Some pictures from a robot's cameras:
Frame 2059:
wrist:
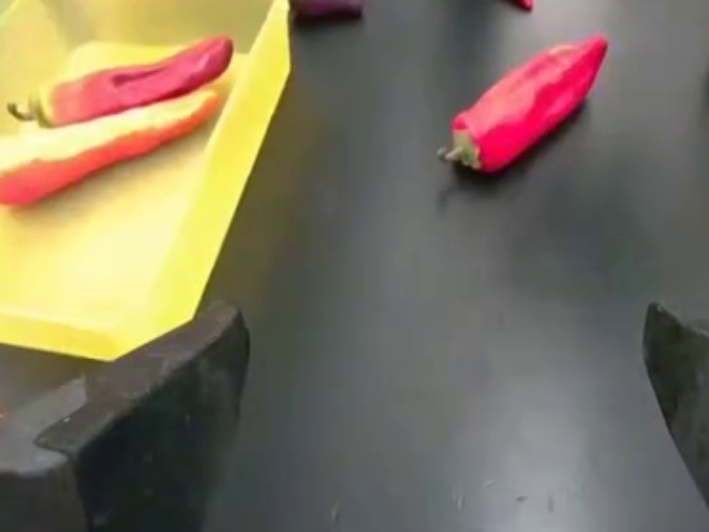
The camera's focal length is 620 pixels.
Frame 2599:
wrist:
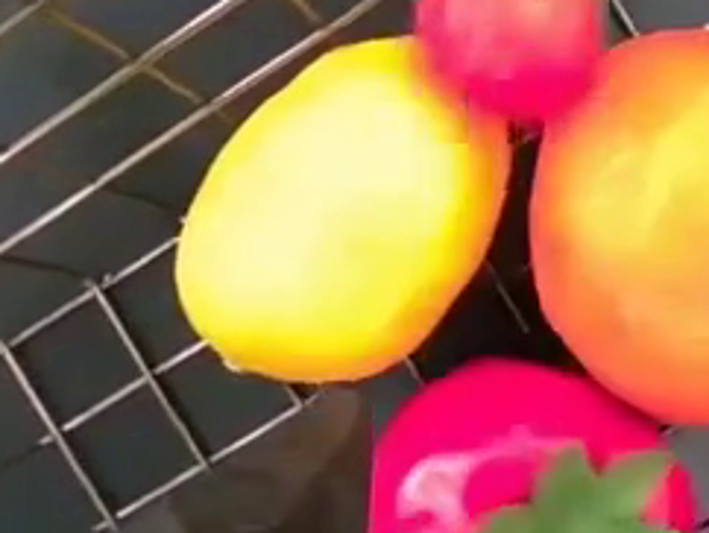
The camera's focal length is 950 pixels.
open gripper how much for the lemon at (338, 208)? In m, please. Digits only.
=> 0.068
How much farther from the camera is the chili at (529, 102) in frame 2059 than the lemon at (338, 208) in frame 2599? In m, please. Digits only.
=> 0.194
